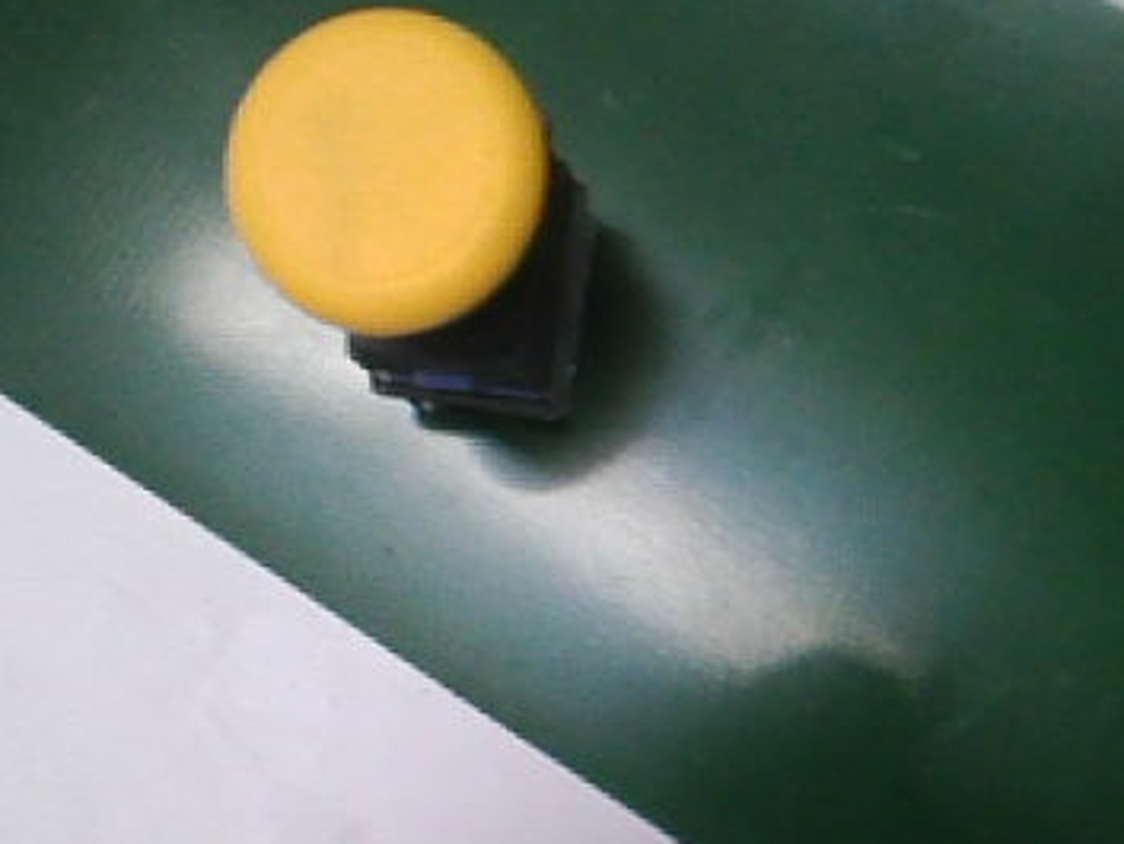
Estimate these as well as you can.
How far is the yellow button from me, looking through this camera? Roughly is fine.
Answer:
approx. 7 in
Would the yellow button go between two walls 0.87 in apart? Write 1 for yes and 0 for no.
Answer:
0
